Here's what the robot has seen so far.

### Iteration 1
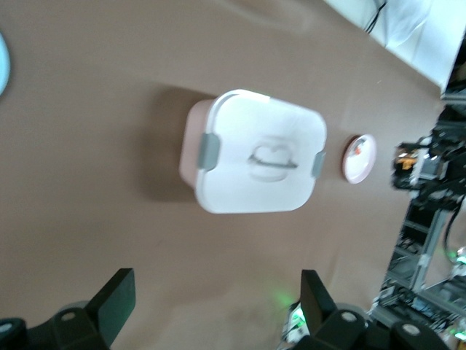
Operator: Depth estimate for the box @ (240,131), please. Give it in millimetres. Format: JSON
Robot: {"value_mm": 533}
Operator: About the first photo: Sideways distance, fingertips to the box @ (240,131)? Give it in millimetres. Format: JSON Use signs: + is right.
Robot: {"right_mm": 20}

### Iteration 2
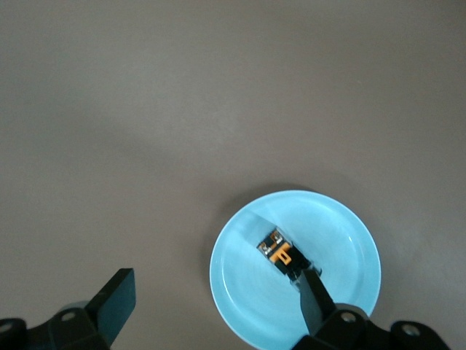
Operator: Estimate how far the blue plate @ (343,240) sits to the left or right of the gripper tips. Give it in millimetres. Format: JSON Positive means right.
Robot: {"right_mm": 130}
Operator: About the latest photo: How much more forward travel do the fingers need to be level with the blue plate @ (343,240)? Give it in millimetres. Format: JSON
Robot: {"value_mm": 146}
